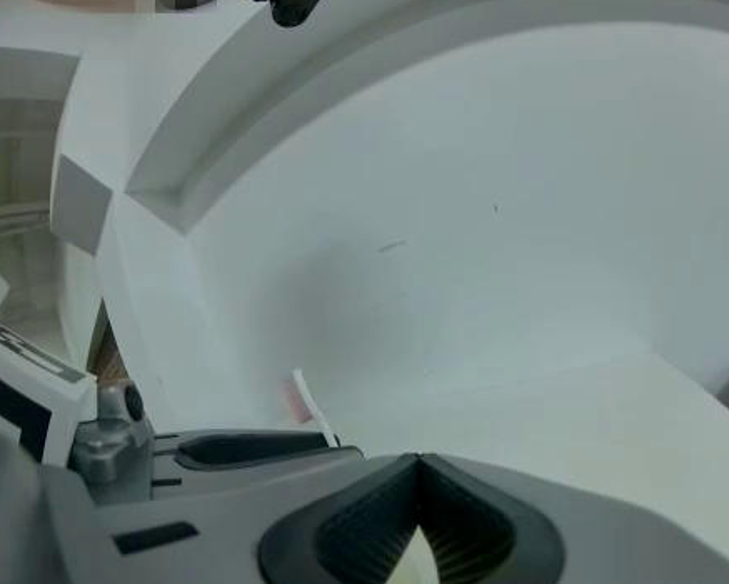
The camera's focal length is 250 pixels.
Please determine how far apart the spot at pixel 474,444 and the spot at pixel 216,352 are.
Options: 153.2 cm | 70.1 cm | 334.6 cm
70.1 cm
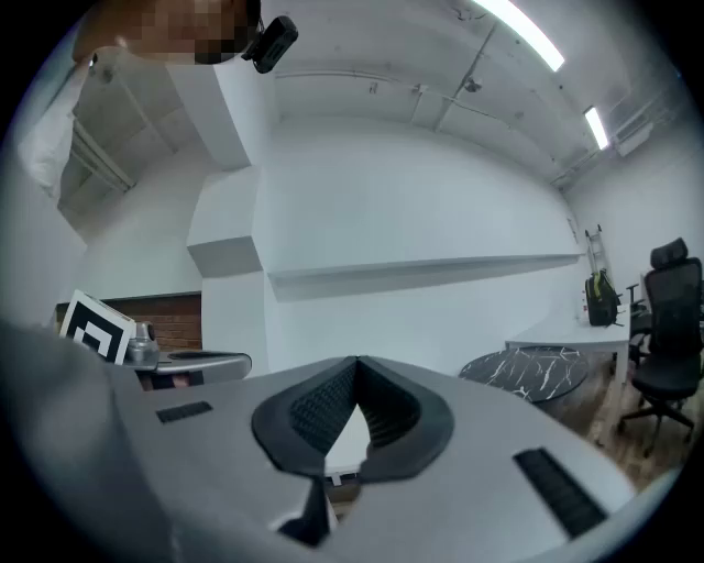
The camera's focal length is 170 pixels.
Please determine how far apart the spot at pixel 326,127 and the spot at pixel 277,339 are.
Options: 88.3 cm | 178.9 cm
178.9 cm
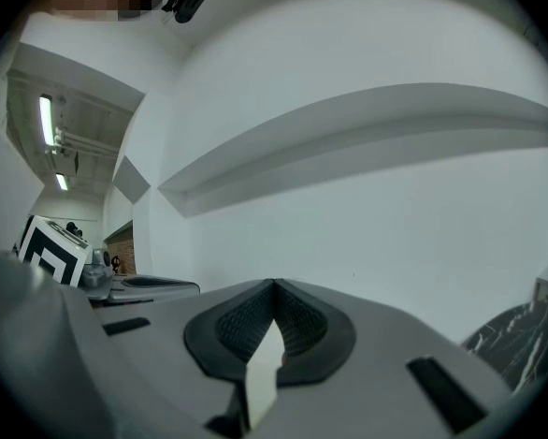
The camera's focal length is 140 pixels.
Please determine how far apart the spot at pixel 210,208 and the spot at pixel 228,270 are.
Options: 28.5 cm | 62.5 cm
28.5 cm
